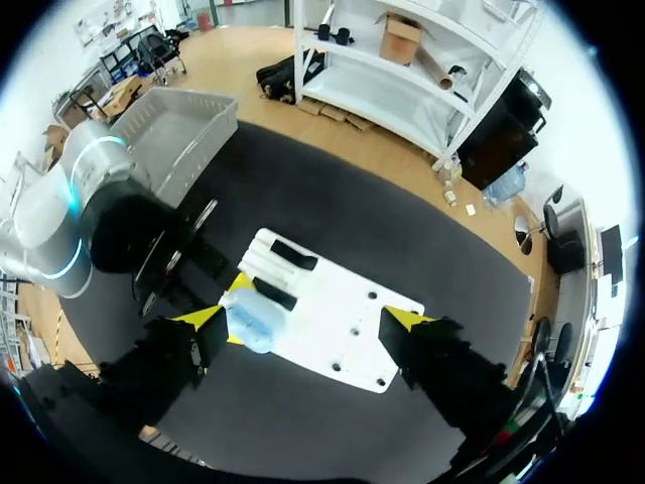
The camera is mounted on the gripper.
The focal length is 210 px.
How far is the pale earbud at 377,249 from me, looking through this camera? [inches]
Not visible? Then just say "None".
None
